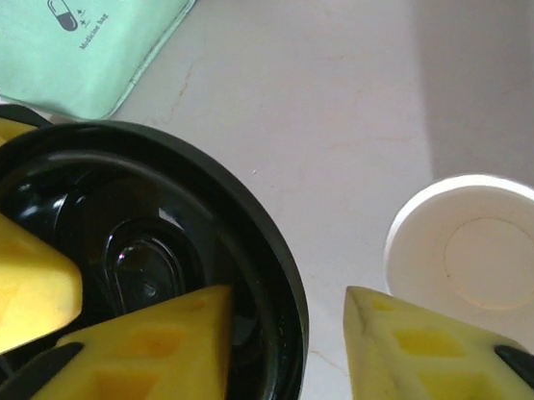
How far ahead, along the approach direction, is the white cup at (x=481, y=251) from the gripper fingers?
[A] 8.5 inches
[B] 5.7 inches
B
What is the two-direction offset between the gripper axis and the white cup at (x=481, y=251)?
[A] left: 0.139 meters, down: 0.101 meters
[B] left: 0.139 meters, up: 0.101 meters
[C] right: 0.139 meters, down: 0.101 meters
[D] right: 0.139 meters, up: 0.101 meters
C
